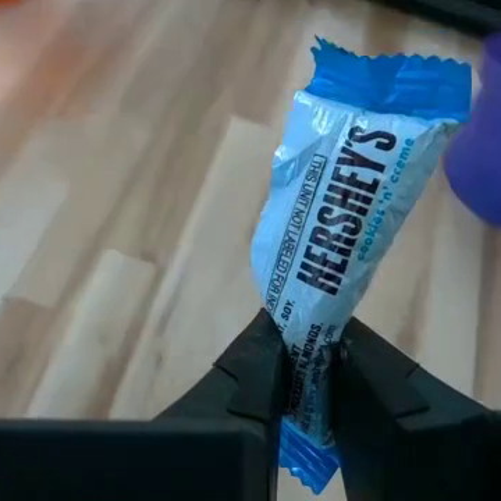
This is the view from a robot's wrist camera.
To aim at the blue-white candy located at (x=343, y=224), where should the TCP go, across and up or down? Use mm. Use signs: + is right and up. (4, 32)
